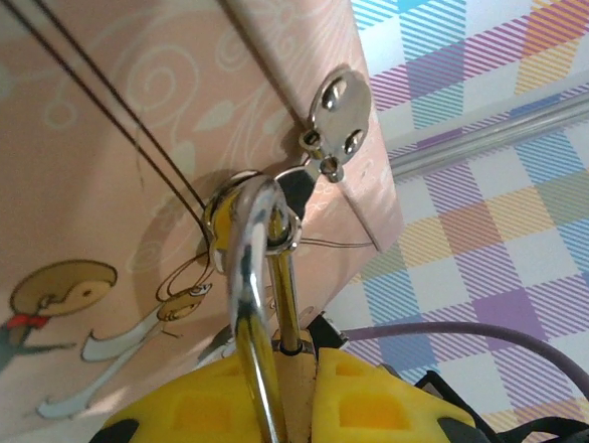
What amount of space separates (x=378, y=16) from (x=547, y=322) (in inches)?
21.43

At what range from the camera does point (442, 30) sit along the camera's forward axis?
566mm

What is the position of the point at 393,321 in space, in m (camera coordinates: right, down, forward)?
(0.181, 0.184, 0.727)

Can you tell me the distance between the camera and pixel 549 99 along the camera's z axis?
74.2 cm

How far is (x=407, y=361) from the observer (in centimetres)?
69.3

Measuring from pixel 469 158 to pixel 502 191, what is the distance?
0.09 metres

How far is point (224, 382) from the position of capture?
0.07 meters

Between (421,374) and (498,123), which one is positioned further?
(498,123)

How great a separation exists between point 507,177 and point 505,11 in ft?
1.03

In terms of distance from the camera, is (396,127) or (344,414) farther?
(396,127)

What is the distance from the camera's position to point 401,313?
0.73 meters

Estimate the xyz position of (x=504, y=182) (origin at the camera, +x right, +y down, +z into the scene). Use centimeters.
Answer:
(40.0, -7.4, 76.1)

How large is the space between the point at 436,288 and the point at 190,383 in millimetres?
716

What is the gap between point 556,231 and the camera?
69.8cm

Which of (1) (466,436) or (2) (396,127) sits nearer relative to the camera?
(1) (466,436)

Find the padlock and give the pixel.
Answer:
[240, 286]

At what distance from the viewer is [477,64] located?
63.5 centimetres

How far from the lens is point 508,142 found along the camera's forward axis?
2.565ft
